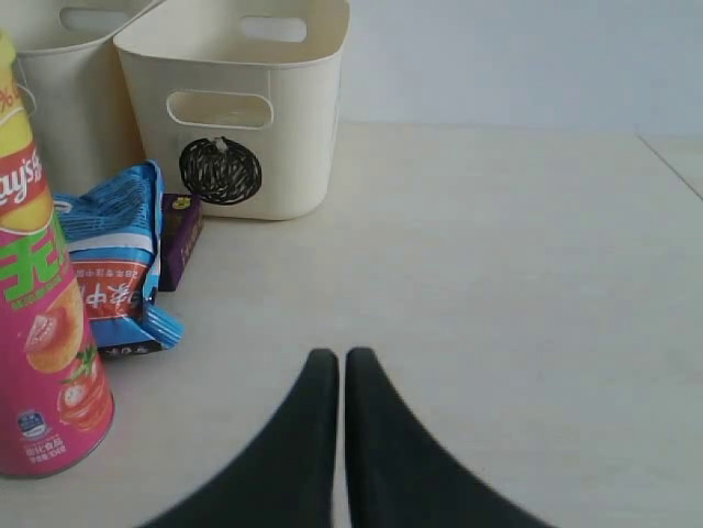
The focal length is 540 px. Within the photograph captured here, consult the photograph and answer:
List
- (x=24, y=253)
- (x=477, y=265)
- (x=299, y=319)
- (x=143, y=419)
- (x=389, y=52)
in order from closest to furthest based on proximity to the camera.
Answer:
(x=24, y=253) < (x=143, y=419) < (x=299, y=319) < (x=477, y=265) < (x=389, y=52)

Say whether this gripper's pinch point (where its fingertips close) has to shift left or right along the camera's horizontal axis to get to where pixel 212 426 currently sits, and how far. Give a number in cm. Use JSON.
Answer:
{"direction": "left", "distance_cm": 7.6}

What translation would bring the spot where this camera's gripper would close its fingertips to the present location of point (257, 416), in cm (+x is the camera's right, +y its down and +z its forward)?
(-5.2, 6.8, 19.1)

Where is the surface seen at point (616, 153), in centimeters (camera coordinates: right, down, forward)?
(29.9, -9.8, 61.1)

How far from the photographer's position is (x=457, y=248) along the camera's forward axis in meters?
0.453

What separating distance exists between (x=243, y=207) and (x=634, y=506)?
1.117 ft

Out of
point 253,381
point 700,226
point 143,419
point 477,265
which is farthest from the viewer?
point 700,226

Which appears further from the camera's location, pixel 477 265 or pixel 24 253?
pixel 477 265

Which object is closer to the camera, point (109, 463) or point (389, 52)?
point (109, 463)

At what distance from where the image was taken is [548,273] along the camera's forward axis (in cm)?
43.0

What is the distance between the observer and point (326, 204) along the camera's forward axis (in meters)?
0.502

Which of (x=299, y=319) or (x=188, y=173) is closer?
(x=299, y=319)

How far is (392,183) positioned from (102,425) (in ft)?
1.115

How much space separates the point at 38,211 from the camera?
216 millimetres

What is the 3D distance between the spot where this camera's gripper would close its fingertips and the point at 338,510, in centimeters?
17.5

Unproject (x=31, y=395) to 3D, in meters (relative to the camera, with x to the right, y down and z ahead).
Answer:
(-0.142, 0.069, 0.244)

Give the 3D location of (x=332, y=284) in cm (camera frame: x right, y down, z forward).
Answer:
(-1.3, 3.3, 40.9)

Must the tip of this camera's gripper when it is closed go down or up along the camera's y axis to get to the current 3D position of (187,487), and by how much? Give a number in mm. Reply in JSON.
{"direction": "down", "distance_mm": 93}

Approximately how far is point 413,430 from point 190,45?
1.859 feet

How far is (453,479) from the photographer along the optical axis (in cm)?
7.0

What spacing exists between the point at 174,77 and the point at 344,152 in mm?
234

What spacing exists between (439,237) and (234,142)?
18.8 centimetres

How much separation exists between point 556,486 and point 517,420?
4.1cm

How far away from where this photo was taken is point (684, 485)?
0.942 ft

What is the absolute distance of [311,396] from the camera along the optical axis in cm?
9.3

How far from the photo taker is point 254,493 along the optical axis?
0.215 ft

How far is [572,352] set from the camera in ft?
1.187
